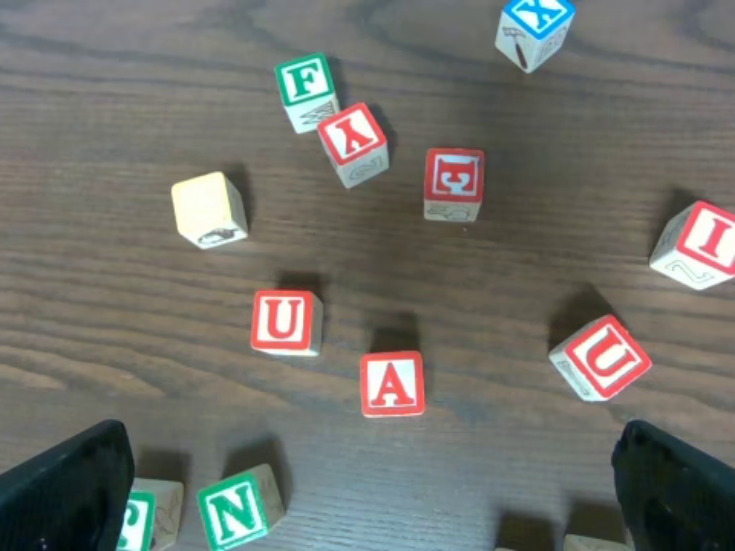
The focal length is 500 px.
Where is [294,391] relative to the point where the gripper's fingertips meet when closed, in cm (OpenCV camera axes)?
(-3.9, 2.9, 17.7)

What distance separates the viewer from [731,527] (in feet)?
0.216

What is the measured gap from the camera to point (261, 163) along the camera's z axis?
0.309m

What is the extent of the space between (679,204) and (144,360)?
316 millimetres

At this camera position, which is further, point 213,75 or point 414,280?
point 213,75

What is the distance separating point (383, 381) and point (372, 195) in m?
0.114

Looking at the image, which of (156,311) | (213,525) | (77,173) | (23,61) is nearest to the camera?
(213,525)

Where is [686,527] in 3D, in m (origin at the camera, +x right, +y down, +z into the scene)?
(0.049, 0.039, 0.076)

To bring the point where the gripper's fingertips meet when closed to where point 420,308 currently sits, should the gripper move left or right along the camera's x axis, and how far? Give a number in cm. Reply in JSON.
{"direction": "right", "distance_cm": 3.0}

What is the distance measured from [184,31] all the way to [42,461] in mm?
340

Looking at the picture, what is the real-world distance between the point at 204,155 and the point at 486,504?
0.260 meters

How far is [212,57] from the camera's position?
0.333 meters

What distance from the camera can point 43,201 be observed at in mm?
318

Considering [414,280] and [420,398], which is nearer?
[420,398]

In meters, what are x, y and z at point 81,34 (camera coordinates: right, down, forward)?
(-0.202, -0.171, 0.349)

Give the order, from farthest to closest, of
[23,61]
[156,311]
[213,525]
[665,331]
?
[23,61], [156,311], [665,331], [213,525]

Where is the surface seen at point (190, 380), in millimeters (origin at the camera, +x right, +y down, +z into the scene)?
(-100, 59, 279)

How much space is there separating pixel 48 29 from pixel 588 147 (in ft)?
1.239

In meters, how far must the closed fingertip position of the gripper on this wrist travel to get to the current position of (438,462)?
0.178

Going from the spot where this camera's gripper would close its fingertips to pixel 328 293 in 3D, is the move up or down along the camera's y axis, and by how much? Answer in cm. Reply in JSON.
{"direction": "up", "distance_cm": 2.4}

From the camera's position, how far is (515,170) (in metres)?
0.292

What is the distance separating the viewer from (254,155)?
12.24 inches

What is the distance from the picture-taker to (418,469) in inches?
10.11

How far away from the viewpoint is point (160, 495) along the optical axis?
0.243 meters

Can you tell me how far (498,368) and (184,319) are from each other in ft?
0.588

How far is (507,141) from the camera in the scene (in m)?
0.297

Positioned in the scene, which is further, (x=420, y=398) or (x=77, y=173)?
(x=77, y=173)
